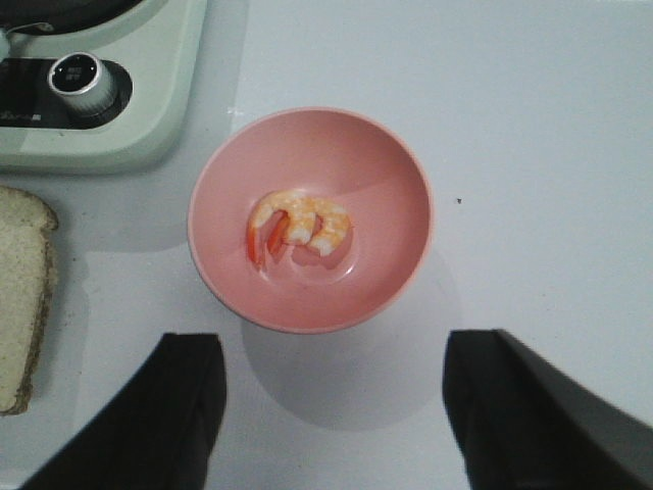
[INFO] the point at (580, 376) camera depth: 11 inches
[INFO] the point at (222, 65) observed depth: 15 inches
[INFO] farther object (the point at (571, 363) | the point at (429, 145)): The point at (429, 145)
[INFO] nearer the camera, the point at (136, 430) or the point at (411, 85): The point at (136, 430)
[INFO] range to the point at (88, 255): 13 inches
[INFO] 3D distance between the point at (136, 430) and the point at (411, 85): 13 inches
